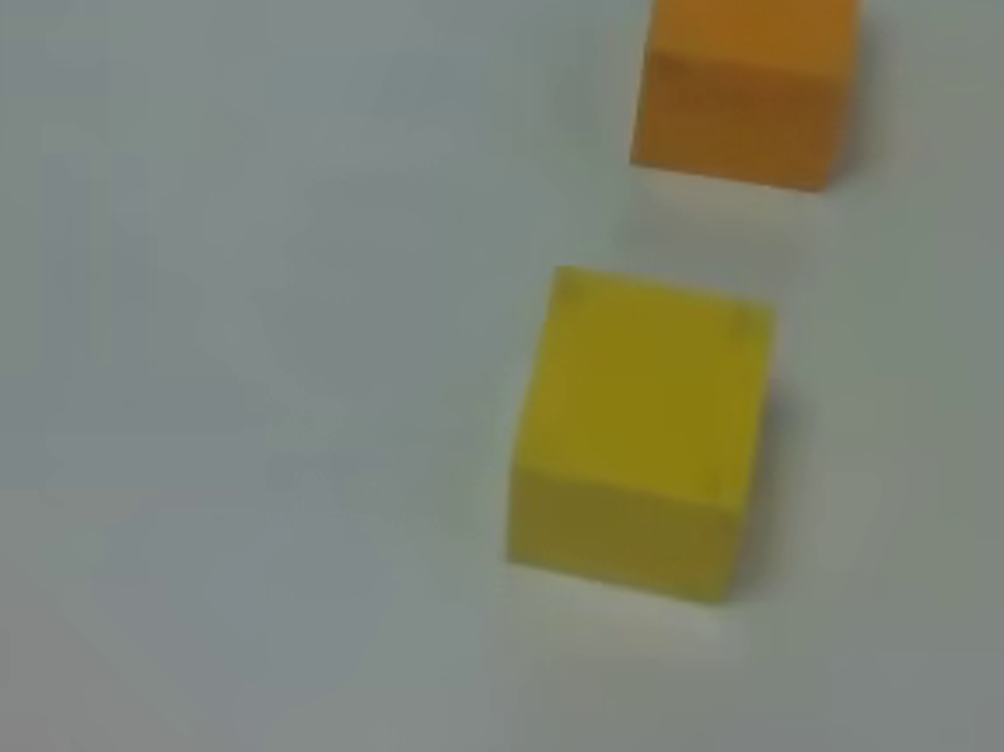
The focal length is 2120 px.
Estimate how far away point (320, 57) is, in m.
0.463
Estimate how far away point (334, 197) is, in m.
0.439
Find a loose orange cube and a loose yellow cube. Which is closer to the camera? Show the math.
Loose orange cube: pixel (750, 40), depth ≈ 41.6 cm
Loose yellow cube: pixel (638, 431), depth ≈ 36.3 cm
Depths: 36.3 < 41.6
Closer to the camera: loose yellow cube
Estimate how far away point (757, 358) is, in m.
0.372
